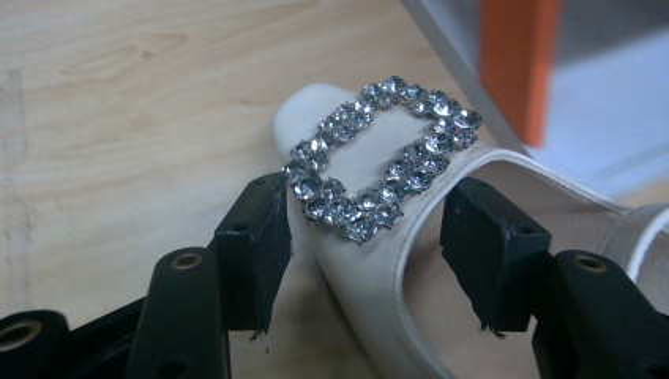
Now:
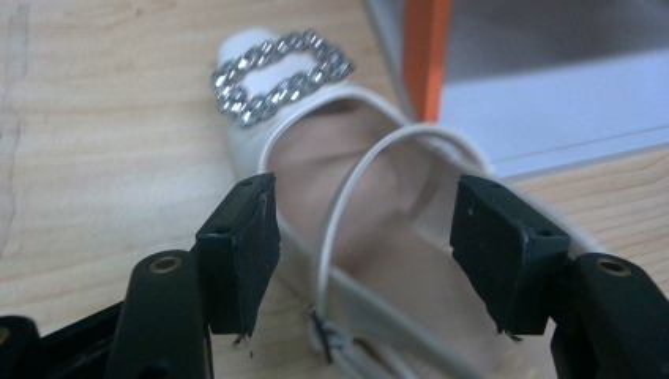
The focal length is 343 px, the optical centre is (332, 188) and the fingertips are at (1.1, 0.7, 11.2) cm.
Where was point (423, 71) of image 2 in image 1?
[522, 73]
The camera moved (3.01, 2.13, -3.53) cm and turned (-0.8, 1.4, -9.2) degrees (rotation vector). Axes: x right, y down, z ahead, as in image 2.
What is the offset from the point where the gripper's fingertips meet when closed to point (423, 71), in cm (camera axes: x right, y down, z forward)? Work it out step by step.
In image 1: (522, 73)
Lens distortion: small
With the camera's turn undone = (522, 73) rotated by (0.8, -1.4, 9.2) degrees = (528, 100)
Shift in x = 528 - 423 = 105 px
Pixels from centre = 528 - 332 = 196 px
Depth = (focal length * move right - pixels from centre * move ahead) / shift = (343 * 3.01 - 196 * (-3.53)) / 105 = (1032.43 - (-691.88)) / 105 = 1724.31 / 105 = 16.4 cm
Right of the camera = (x - centre x) * depth / focal length = (423 - 332) * 16.4 / 343 = 4.4 cm
Down from the camera = (y - centre y) * depth / focal length = (71 - 188) * 16.4 / 343 = -5.6 cm
Offset = (right, down, depth) - fingertips = (4.4, -5.6, 16.4) - (1.1, 0.7, 11.2) = (3.3, -6.3, 5.2) cm
Between the fingers? no
